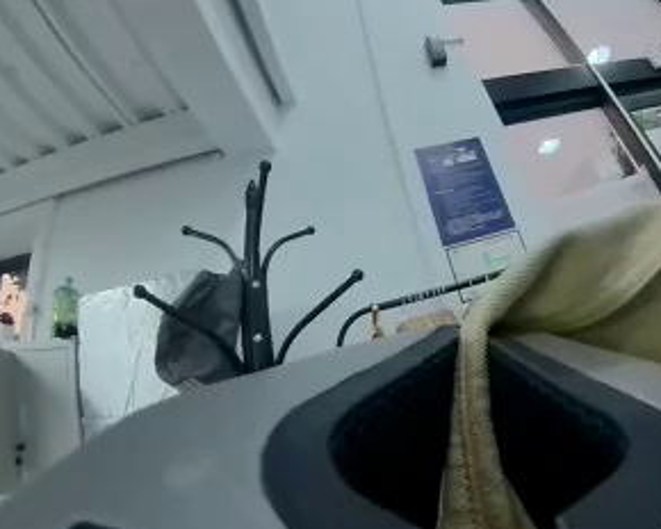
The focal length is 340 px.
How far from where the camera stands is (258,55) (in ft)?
4.498

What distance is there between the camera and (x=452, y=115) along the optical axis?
1.375 metres

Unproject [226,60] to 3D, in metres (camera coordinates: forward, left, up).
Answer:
(1.078, 0.393, 0.651)

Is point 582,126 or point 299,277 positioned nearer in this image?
point 299,277

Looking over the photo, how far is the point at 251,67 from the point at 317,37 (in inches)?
25.86

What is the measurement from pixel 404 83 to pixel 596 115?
1302 mm

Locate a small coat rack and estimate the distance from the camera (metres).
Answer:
(251, 277), 0.663 metres

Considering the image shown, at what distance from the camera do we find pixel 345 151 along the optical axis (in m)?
1.472

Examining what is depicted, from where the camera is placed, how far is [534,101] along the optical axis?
1.598 metres

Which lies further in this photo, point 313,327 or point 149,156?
point 149,156

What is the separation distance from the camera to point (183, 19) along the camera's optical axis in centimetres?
91.3

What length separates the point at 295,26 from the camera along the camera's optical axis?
6.003 feet

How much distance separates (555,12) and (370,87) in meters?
1.962

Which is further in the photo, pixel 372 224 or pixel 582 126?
pixel 582 126

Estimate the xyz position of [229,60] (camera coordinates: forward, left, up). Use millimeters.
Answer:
(1099, 393, 665)

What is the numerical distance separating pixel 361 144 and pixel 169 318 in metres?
1.137

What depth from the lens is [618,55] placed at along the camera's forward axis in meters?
1.591

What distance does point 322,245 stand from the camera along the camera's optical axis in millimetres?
1379

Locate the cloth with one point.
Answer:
(495, 491)
